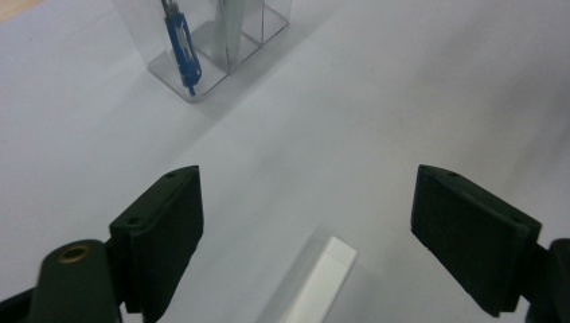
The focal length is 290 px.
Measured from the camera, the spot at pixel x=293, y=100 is 24.3 cm away.
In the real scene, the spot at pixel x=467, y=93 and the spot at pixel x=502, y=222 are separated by 23.8 cm, point to point.
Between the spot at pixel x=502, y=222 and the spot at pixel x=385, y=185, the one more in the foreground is the spot at pixel x=502, y=222.
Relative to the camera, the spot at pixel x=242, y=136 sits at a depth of 22.5 cm.
